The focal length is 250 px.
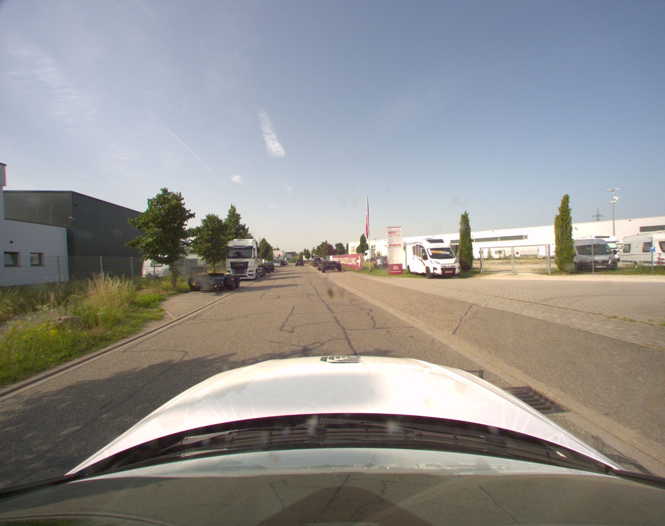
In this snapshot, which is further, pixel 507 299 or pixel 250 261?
pixel 250 261

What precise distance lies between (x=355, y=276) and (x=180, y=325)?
1597 centimetres

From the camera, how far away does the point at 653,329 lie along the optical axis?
4.42m

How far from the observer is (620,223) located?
57.6 m

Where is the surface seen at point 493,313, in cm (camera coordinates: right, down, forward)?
(396, 129, 629)

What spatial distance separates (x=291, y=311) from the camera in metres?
7.85

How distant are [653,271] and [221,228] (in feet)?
99.2

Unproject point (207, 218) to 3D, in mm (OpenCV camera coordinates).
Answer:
(-11086, -3654, 21324)

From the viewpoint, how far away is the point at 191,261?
25481 mm

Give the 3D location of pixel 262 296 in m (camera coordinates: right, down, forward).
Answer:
(-3.65, 1.67, 12.11)

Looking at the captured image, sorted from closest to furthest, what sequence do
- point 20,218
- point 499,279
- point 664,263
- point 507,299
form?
1. point 507,299
2. point 499,279
3. point 664,263
4. point 20,218

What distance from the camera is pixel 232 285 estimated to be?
15.1 metres

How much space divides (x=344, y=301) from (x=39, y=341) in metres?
7.63

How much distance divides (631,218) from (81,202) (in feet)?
320

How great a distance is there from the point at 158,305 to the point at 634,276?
23570mm

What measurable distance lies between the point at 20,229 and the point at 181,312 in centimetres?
2243

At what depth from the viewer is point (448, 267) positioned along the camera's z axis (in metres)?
16.0

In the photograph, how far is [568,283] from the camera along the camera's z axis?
1121cm

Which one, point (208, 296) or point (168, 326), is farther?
point (208, 296)

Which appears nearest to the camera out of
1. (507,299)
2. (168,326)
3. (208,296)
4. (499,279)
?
(168,326)

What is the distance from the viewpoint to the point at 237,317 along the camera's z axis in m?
7.47

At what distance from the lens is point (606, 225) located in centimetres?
5888

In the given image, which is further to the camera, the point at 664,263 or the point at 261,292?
the point at 664,263
